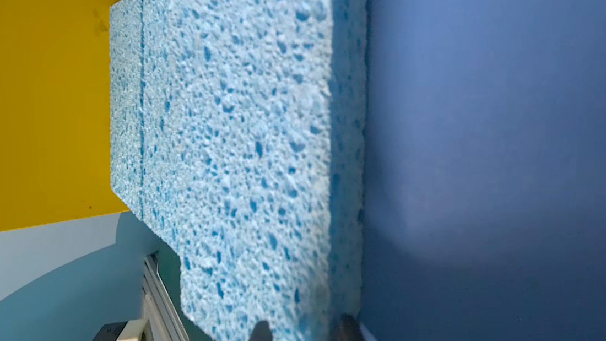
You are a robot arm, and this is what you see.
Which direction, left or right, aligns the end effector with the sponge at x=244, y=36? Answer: I'm going with left.
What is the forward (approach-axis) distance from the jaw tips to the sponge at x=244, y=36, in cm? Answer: The sponge at x=244, y=36 is 4.4 cm ahead.
